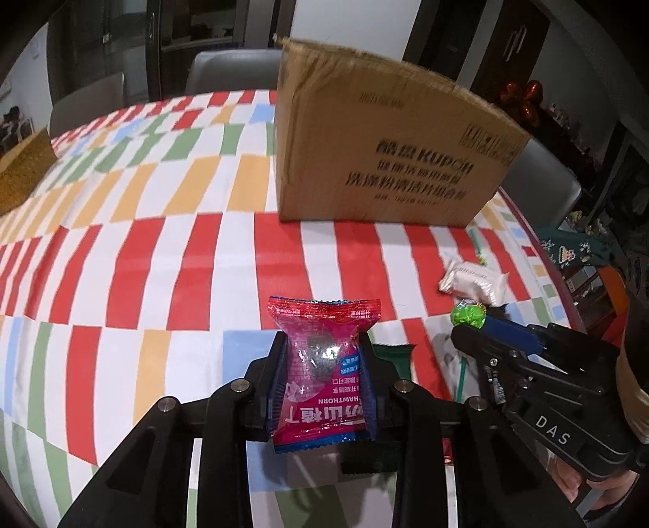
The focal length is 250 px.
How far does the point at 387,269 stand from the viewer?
0.217 m

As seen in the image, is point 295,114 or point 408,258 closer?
point 295,114

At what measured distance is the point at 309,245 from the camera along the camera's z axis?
215mm

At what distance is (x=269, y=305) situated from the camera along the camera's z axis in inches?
4.92

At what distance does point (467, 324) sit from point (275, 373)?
0.409 ft

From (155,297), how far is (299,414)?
5.62 inches

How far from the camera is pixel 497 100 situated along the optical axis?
1550 mm

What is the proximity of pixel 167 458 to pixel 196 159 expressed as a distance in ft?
1.051

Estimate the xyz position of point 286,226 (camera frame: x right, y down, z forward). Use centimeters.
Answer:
(-3.1, -4.5, 22.3)

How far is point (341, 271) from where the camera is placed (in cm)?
20.7

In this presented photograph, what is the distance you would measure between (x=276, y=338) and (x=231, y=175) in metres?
0.219

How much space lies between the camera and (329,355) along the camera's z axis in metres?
0.104

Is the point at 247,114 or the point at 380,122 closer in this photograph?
the point at 380,122

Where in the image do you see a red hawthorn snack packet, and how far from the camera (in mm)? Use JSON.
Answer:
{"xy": [323, 365], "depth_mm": 103}

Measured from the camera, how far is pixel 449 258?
0.241 m

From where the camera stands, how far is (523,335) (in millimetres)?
124

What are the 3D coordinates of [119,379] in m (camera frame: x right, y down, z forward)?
(-0.144, 0.073, 0.122)

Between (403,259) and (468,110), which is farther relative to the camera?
(403,259)
